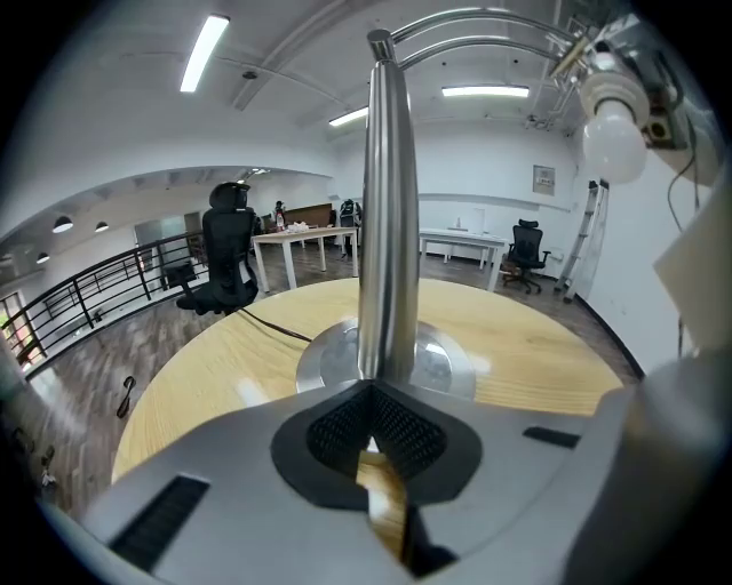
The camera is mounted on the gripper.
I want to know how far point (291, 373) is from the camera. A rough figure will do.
Approximately 163mm.
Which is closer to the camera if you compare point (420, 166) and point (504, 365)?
Point (504, 365).
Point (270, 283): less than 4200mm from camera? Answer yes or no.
Yes.
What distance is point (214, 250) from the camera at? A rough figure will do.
Approximately 815mm.
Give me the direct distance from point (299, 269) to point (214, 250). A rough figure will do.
Approximately 2492mm.
